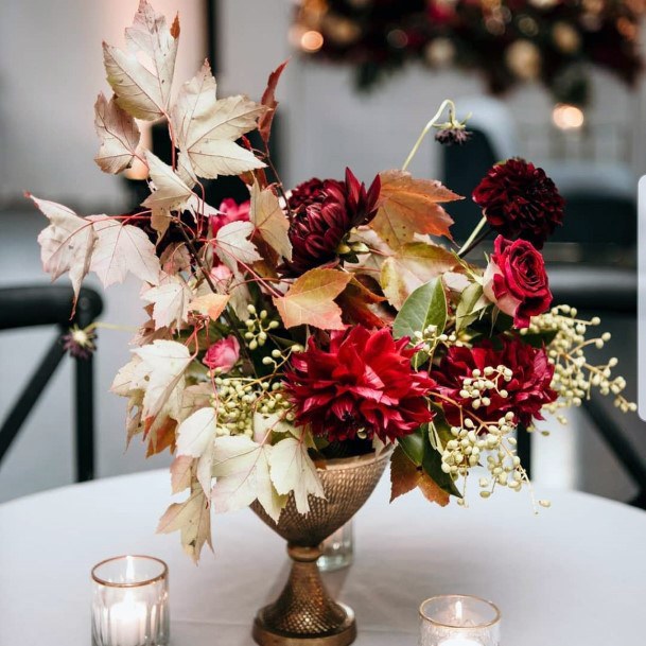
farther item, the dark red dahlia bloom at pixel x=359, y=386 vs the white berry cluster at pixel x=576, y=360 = white berry cluster
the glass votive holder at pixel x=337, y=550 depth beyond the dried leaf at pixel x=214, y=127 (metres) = 0.309
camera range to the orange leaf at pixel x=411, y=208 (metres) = 1.186
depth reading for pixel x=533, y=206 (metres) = 1.171
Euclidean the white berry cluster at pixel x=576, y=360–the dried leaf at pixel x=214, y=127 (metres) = 0.373
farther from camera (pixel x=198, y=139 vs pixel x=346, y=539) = pixel x=346, y=539
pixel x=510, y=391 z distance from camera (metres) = 1.130
